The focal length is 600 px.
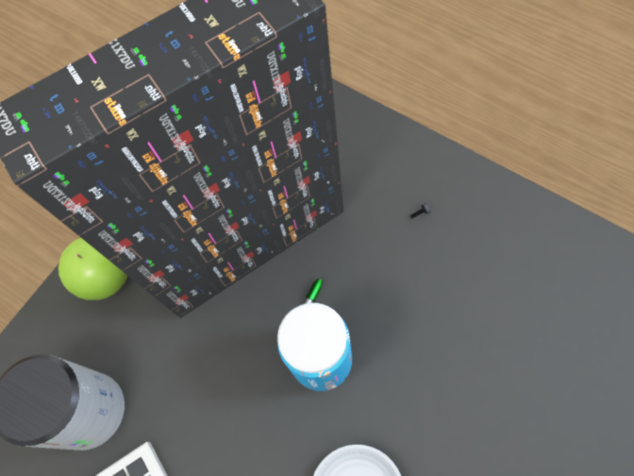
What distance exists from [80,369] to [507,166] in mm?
1246

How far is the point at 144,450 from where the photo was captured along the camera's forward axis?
0.58 meters

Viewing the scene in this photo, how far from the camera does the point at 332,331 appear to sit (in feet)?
1.63

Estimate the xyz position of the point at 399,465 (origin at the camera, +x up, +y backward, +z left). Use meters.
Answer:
(-0.215, -0.567, -0.078)

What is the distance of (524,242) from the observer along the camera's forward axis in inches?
25.06

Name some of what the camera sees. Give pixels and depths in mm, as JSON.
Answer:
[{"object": "jar", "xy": [315, 346], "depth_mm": 493}, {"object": "box", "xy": [186, 144], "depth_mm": 401}, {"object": "can", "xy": [56, 404], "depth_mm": 503}]

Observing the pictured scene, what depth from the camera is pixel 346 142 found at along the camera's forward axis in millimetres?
697

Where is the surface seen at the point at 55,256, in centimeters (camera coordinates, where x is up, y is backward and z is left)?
(-4.6, -153.4, 65.2)

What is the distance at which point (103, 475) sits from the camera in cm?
57.3

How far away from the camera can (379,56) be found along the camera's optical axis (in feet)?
5.51

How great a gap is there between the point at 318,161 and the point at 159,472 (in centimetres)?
32.5

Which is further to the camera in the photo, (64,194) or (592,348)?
(592,348)

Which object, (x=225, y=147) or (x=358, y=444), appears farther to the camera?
(x=358, y=444)

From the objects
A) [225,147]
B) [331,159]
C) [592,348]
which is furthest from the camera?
[592,348]

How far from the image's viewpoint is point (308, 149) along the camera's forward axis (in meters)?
0.50

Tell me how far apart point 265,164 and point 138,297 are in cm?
25.3

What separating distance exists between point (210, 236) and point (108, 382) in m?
0.19

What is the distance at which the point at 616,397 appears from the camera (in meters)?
0.57
